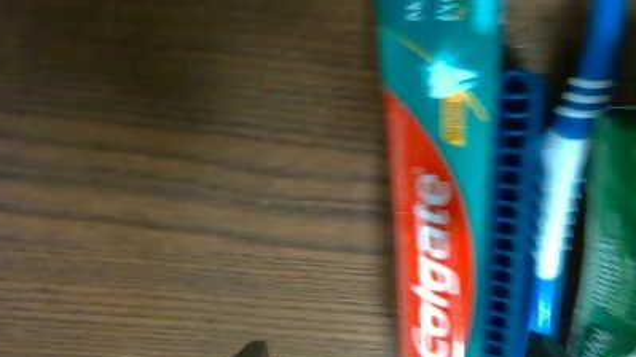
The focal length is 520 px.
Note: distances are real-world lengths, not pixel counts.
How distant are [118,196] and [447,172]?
8.8 cm

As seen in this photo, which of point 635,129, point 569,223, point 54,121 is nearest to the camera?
point 635,129

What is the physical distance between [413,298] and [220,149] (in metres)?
0.063

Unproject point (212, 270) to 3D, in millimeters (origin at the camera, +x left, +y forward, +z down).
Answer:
(29, 149, 26)

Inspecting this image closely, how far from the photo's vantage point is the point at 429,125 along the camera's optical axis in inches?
4.51

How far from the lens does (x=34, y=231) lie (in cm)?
15.2

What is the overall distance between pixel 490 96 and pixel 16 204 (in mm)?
128

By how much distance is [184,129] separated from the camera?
0.139 m

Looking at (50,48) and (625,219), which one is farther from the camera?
(50,48)

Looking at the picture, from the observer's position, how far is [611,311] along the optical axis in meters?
0.120

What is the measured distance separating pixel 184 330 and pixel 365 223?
0.205 ft

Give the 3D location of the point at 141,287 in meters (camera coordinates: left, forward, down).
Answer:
(0.049, 0.153, 0.031)

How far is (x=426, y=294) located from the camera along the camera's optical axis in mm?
121

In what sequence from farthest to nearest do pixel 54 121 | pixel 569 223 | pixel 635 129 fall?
pixel 54 121, pixel 569 223, pixel 635 129

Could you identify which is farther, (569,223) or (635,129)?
(569,223)

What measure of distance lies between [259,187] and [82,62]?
0.176 ft

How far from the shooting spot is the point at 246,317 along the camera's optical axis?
152mm

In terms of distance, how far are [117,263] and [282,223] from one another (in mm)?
49

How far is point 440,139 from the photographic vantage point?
114mm

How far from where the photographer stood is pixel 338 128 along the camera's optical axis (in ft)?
0.441

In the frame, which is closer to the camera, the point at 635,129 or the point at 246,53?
the point at 635,129

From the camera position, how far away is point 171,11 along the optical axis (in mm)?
131

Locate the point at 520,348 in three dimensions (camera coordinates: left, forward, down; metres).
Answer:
(-0.055, 0.135, 0.046)
